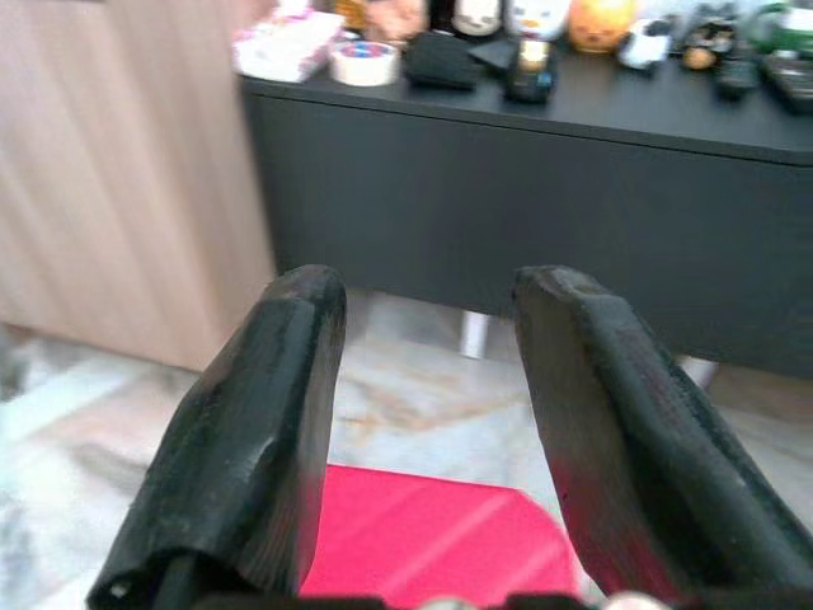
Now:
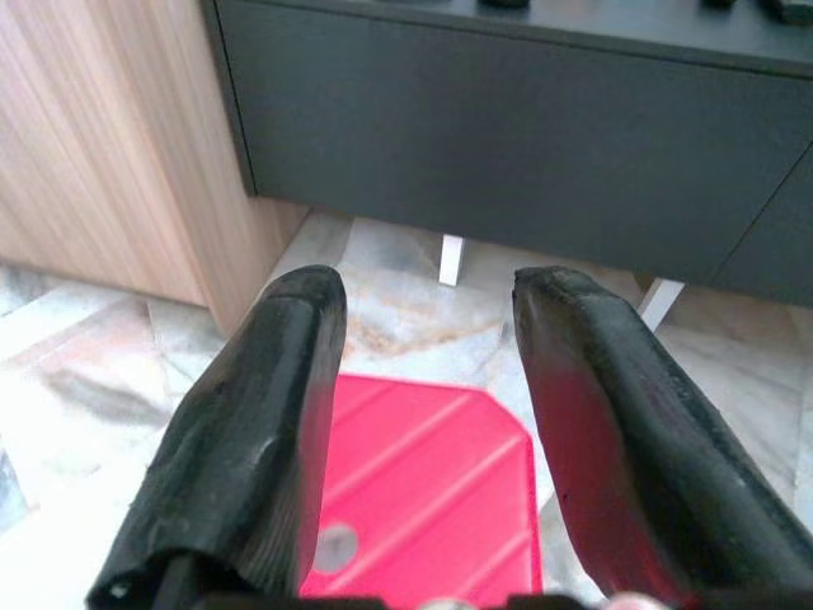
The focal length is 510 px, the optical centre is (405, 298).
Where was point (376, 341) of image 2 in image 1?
[400, 415]
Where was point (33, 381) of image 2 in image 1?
[58, 453]
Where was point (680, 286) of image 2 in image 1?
[712, 365]
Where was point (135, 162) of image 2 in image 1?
[173, 245]
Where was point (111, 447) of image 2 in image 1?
hidden
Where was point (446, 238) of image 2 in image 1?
[468, 313]
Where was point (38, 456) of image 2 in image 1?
[57, 533]
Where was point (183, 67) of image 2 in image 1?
[223, 158]
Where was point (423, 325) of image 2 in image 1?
[447, 399]
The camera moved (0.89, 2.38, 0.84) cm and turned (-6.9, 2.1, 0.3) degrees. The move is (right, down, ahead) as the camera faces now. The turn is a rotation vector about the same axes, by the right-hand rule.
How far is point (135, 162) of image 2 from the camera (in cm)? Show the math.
Same point in image 1: (173, 245)
Lens distortion: small
Without the rotation = (173, 245) rotated by (6.9, -2.1, -0.3) degrees = (145, 182)
Disparity in y = 182 - 162 = 20 px
Pixels from centre = 182 - 298 = -116 px
Depth = (focal length · move down - pixels from centre · move ahead) / disparity = (510 · 2.38 - (-116) · 0.84) / 20 = (1213.8 - (-97.44)) / 20 = 1311.24 / 20 = 65.6 cm
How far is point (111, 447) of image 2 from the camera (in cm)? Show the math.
Same point in image 1: hidden, so can't triangulate
Depth by eye ≈ 82.6 cm
